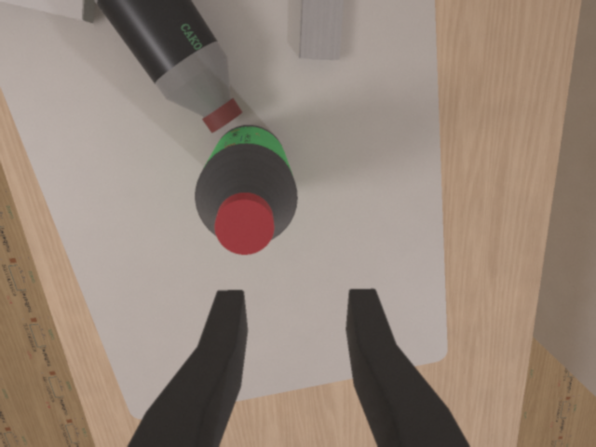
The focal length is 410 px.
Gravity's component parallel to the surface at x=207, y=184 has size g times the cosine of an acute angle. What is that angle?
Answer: 29°
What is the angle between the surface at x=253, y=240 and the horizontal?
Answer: 0°
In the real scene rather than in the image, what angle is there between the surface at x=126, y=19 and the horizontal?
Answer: 30°
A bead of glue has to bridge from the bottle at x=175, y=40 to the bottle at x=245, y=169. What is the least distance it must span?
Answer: 8 millimeters
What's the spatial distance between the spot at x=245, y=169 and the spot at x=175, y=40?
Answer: 117 millimeters
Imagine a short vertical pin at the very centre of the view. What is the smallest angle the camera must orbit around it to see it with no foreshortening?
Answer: 69°
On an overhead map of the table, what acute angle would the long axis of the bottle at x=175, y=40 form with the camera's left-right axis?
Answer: 58°
